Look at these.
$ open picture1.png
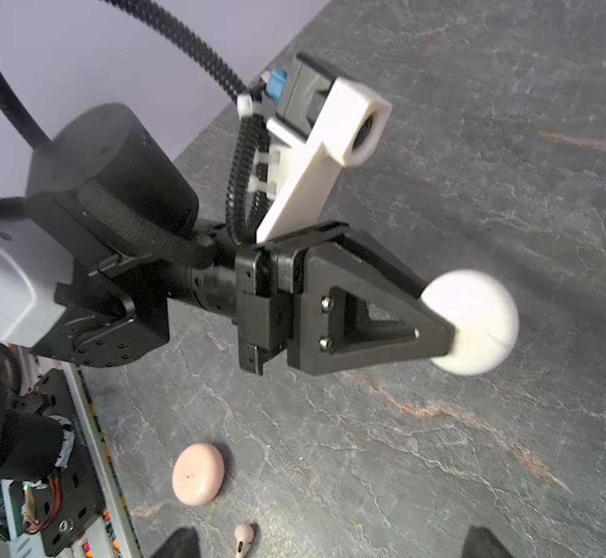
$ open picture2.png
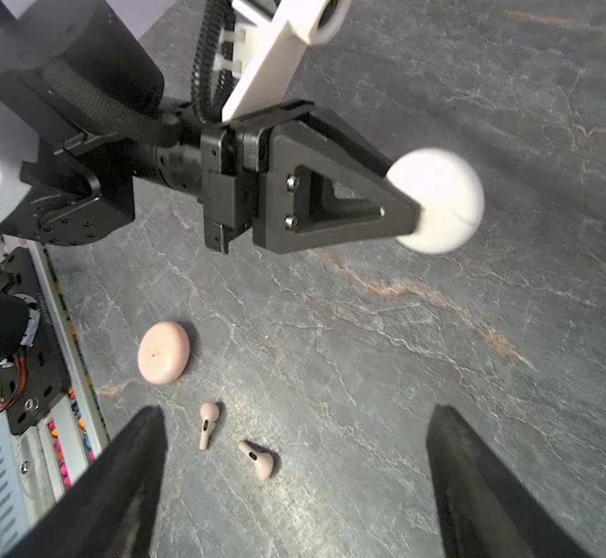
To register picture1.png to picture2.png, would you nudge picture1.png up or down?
up

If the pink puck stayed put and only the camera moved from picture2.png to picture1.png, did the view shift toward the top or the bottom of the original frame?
the top

